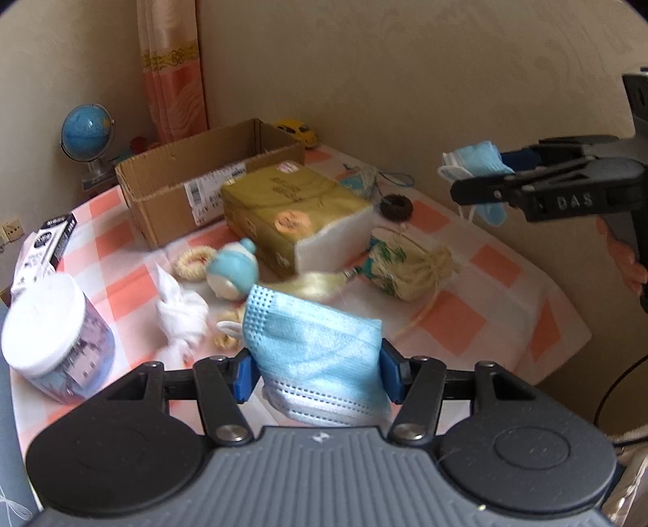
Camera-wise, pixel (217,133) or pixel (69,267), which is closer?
pixel (69,267)
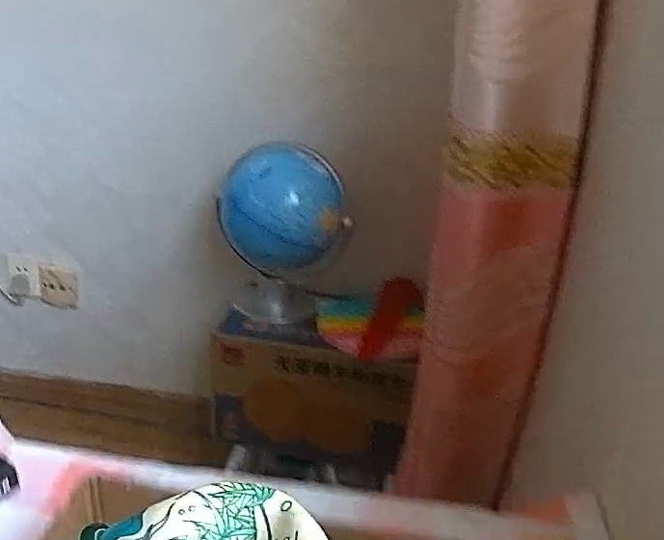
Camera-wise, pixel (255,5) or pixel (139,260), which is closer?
pixel (255,5)
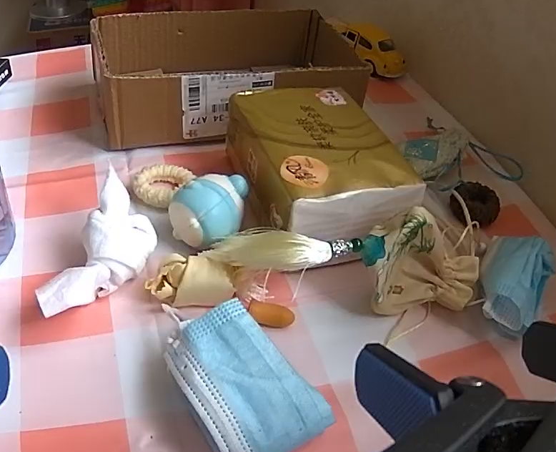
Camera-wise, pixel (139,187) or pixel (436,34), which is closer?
pixel (139,187)
